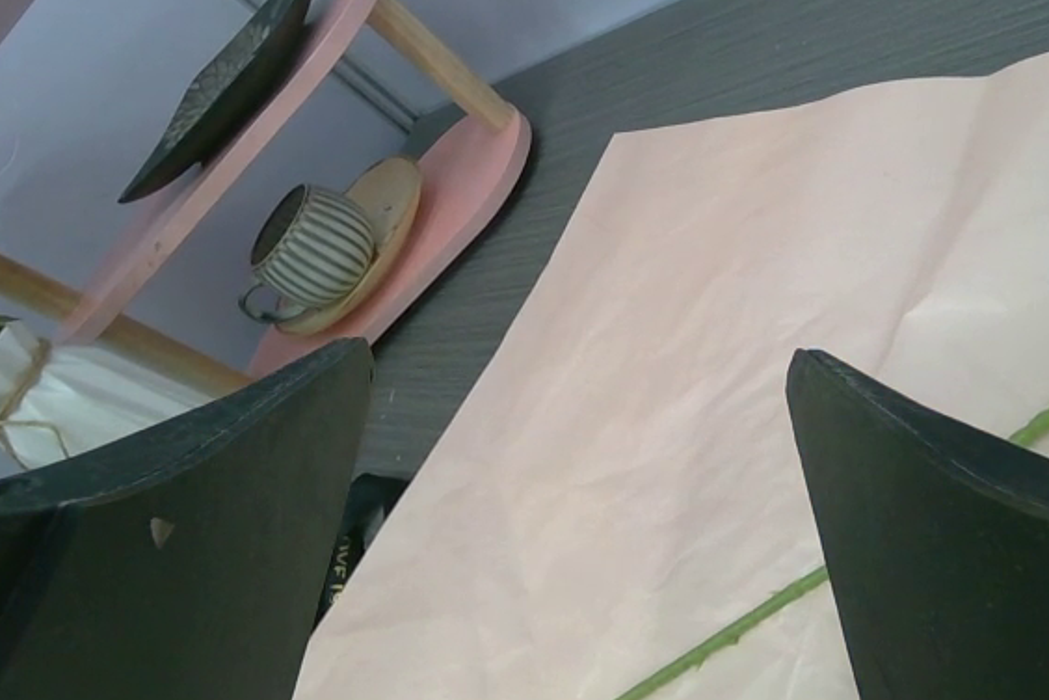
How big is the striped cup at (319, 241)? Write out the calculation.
Physical span ≈ 13.4 cm
Opposite edges: (266, 322), (349, 197)
Span in the image = √((349 - 266)² + (322 - 197)²) = 150 px
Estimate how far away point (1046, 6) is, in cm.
35.1
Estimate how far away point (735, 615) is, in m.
0.290
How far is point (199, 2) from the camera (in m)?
0.784
